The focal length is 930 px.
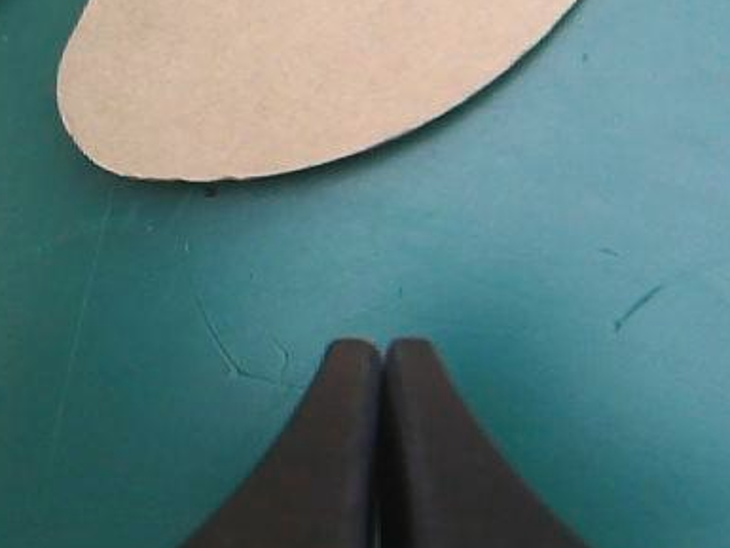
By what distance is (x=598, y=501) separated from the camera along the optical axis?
0.17 m

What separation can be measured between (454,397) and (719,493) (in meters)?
0.09

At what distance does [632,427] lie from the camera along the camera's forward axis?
174mm

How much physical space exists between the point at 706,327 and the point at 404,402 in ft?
0.30

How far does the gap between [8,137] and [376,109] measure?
7.9 cm

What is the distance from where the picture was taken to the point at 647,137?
0.573 feet

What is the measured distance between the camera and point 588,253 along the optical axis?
17.6 centimetres

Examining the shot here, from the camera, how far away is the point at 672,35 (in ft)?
0.57

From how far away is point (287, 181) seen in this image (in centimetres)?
18.6

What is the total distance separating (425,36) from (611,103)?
0.04 meters

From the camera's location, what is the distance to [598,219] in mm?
176

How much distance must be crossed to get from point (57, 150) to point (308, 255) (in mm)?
57

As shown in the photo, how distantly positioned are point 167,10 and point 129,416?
0.08 m

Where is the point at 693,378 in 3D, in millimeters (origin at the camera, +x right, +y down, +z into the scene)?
(59, 18, 173)

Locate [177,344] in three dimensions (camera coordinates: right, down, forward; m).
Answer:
(-0.037, 0.014, 0.189)

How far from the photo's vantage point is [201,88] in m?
0.18

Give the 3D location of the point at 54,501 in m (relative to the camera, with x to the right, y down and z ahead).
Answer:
(-0.061, 0.044, 0.192)

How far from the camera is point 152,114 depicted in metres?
0.18
